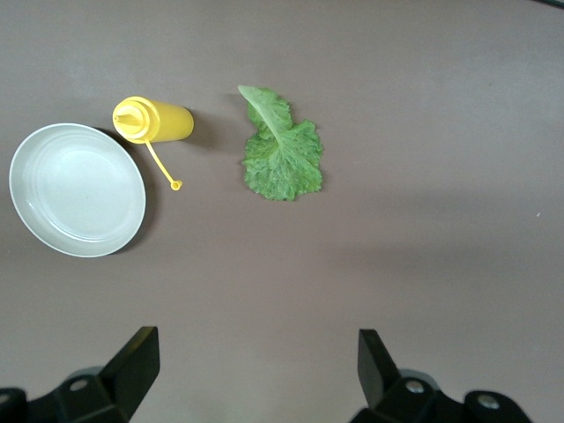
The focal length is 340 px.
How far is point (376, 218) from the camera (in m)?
0.511
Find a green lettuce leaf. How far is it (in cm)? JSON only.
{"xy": [283, 153], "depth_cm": 47.1}
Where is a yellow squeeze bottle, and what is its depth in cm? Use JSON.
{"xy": [145, 121], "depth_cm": 34.2}
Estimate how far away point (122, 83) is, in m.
0.474
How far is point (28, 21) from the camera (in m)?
0.458
